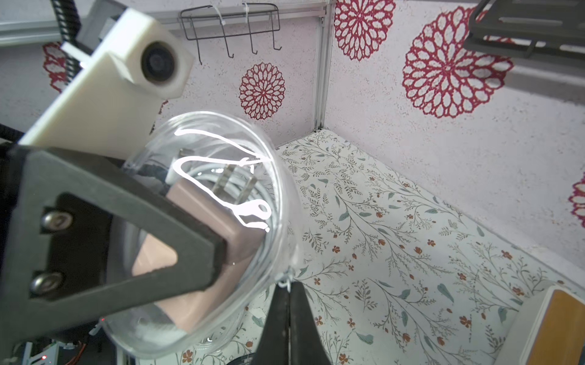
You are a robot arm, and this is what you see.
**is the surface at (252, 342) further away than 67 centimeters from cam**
no

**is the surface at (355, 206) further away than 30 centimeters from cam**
yes

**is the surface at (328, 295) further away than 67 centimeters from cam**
no

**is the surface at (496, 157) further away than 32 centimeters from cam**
yes

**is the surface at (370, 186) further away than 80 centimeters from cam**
no

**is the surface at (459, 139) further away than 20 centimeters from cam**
yes

